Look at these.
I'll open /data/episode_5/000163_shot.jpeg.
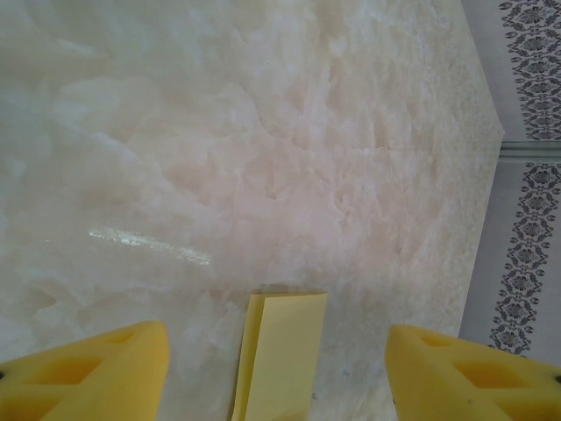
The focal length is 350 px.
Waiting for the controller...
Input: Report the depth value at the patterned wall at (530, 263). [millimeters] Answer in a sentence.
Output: I'd say 729 mm.
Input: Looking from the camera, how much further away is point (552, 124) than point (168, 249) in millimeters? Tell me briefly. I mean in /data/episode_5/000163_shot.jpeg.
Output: Approximately 504 mm.
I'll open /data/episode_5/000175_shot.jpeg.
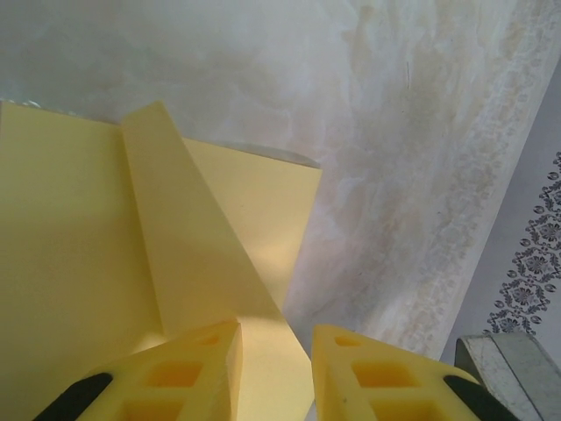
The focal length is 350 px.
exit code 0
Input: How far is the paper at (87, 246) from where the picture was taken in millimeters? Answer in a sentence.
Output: The camera is 73 mm from the paper at (87, 246).
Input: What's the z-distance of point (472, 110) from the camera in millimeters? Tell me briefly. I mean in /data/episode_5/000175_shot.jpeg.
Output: Estimated at 254 mm.
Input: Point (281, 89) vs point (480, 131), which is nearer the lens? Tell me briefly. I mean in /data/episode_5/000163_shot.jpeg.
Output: point (281, 89)
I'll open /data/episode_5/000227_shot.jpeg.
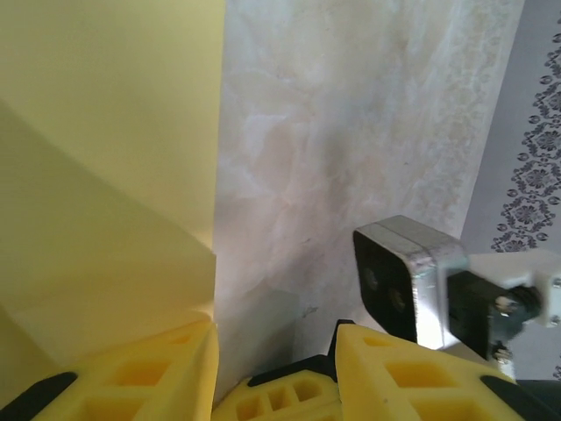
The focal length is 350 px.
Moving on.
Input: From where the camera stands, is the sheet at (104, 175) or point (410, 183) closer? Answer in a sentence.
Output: I'd say the sheet at (104, 175).
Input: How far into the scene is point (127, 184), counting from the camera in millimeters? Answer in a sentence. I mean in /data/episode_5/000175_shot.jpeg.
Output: It's about 75 mm away.
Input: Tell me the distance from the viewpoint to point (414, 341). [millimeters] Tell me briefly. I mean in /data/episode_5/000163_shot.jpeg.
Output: Depth: 78 mm.
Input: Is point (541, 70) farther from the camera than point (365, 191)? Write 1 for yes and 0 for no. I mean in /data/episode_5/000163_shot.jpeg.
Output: 1
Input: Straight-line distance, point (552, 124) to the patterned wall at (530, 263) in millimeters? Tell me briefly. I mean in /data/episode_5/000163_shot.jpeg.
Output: Around 289 mm.
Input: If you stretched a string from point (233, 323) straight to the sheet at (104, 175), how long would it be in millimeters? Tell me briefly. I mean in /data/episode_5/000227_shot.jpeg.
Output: roughly 77 mm
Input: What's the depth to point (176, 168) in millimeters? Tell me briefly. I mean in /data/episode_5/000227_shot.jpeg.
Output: Approximately 94 mm.
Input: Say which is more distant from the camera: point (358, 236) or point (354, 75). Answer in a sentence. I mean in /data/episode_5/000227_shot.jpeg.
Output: Point (354, 75) is the farther one.
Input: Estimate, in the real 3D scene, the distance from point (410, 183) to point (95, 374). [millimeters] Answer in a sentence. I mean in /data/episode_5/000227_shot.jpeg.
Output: I get 246 mm.
